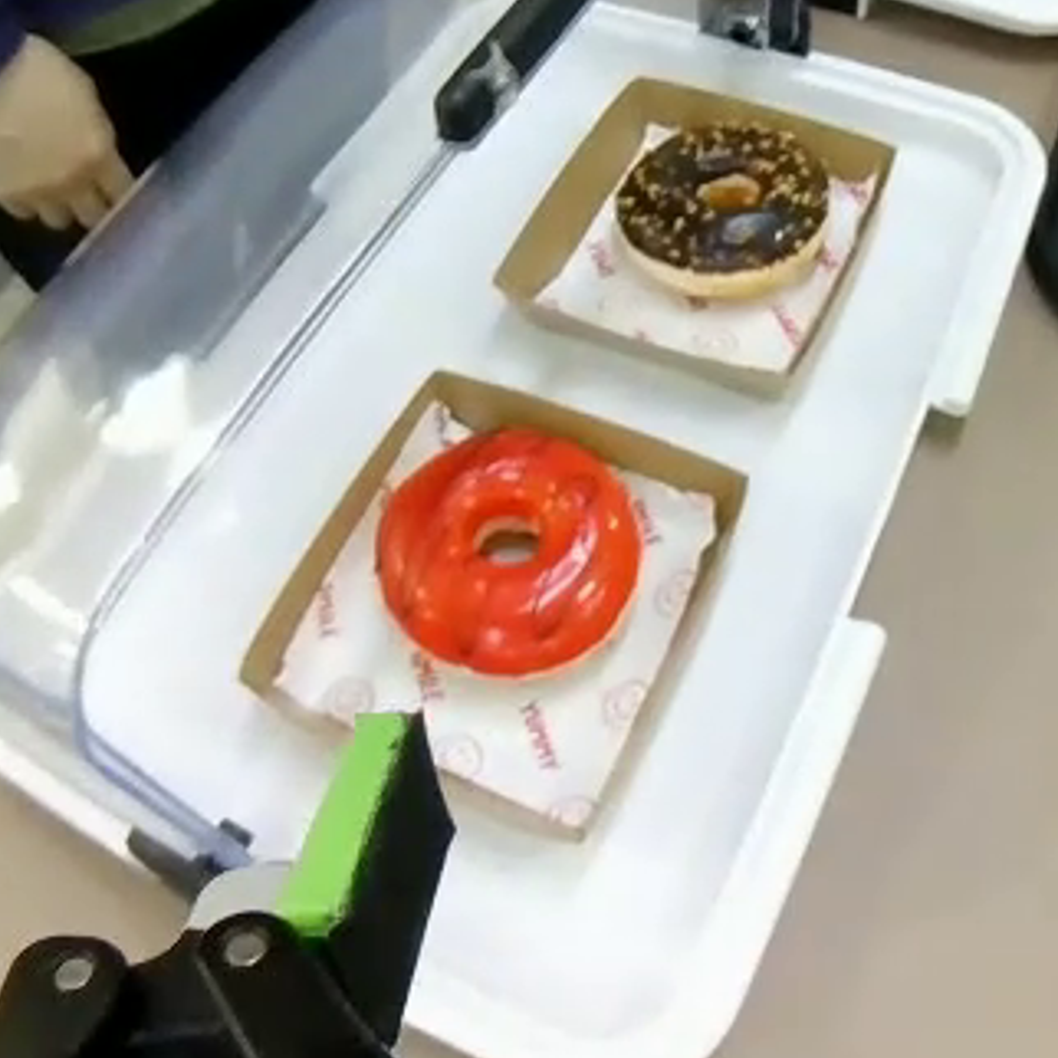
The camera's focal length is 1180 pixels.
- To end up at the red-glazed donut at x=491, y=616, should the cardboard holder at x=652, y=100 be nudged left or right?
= left
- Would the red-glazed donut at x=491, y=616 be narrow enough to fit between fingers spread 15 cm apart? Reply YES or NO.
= YES.
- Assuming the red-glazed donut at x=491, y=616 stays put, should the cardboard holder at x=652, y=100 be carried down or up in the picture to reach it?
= down
